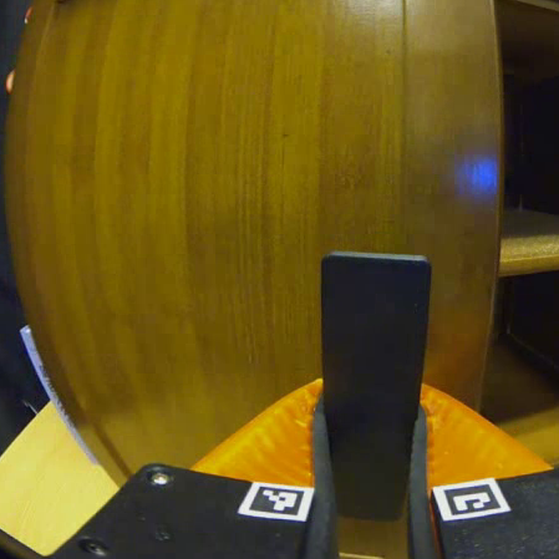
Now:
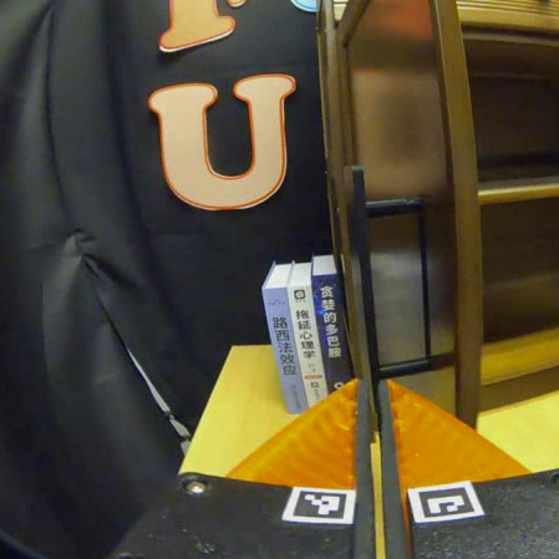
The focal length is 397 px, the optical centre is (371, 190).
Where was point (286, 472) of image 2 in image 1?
on the gripper
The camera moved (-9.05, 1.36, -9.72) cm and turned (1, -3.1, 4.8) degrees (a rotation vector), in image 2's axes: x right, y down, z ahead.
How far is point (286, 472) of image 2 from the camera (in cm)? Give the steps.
In image 1: it moves with the camera, so can't triangulate
Estimated depth ≈ 7.0 cm
